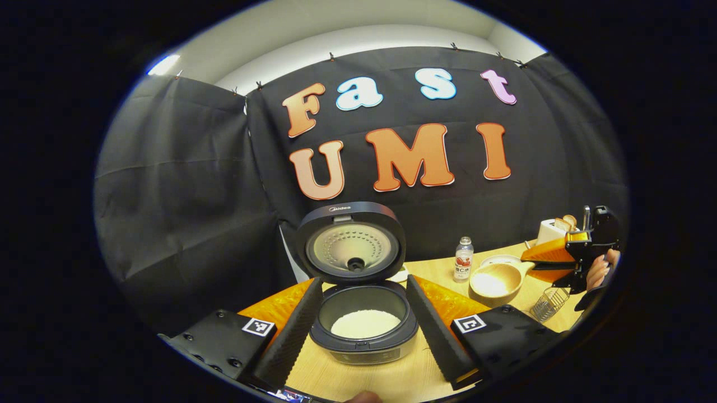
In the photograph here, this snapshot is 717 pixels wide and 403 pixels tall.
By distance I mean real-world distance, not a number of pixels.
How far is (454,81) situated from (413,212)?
0.769 m

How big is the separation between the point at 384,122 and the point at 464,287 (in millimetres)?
834

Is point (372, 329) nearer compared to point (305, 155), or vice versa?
point (372, 329)

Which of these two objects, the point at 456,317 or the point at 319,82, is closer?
the point at 456,317

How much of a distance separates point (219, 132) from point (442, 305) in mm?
1107

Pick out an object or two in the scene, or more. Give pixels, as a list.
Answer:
- wooden spoon (496,280)

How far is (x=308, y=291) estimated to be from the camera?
4.62 inches

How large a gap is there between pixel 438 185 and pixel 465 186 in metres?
0.121

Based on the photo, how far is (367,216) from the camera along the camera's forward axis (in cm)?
31.0

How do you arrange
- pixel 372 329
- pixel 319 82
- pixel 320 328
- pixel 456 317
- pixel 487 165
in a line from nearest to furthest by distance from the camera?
pixel 456 317 → pixel 320 328 → pixel 372 329 → pixel 487 165 → pixel 319 82

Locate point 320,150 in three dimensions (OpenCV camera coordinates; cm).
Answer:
(-18.9, -29.8, 84.0)

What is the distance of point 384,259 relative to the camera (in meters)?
0.407

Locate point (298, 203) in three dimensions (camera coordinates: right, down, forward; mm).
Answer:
(-346, 2, 992)

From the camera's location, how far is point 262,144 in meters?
0.931

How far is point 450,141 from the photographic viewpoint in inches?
25.62

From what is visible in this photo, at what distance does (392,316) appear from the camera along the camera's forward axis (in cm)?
39.7

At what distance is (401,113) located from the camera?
697mm

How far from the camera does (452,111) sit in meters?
0.616
